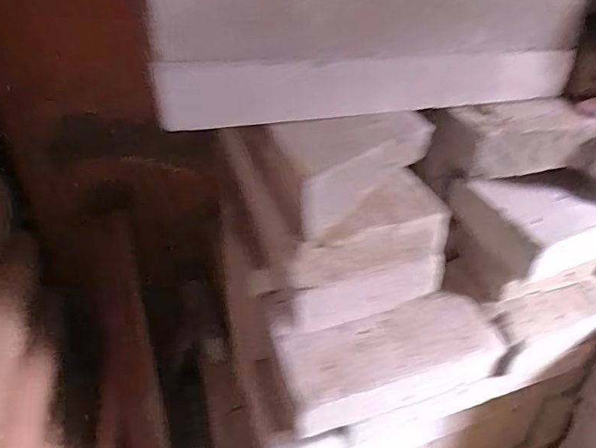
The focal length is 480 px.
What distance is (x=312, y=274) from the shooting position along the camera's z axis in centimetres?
55.2

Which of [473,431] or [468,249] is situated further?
[473,431]

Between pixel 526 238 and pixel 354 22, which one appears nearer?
pixel 354 22

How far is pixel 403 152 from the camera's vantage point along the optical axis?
58.3 cm

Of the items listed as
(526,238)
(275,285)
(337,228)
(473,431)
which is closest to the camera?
(337,228)

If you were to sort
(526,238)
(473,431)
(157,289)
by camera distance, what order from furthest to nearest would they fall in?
1. (157,289)
2. (473,431)
3. (526,238)

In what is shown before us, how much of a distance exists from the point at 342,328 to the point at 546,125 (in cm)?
40.7

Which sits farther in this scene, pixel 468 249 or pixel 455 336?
pixel 468 249

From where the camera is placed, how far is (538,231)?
0.631 m

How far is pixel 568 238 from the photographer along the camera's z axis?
628 millimetres

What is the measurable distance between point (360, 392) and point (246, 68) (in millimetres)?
417

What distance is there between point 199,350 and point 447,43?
2.598 feet

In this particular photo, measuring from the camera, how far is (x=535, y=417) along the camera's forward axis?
1004mm

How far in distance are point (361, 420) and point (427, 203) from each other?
30.6 centimetres

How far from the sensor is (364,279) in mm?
591

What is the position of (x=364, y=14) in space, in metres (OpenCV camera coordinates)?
(0.080, -0.245, 0.550)

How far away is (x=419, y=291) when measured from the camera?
2.091ft

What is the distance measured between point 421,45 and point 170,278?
0.760m

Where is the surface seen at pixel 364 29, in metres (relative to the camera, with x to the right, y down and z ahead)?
(0.081, -0.230, 0.557)

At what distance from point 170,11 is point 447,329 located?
1.747 ft

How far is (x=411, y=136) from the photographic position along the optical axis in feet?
1.914

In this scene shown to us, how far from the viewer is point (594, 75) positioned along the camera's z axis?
0.728 m

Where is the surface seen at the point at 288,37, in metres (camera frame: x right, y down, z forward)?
(-0.007, -0.208, 0.540)
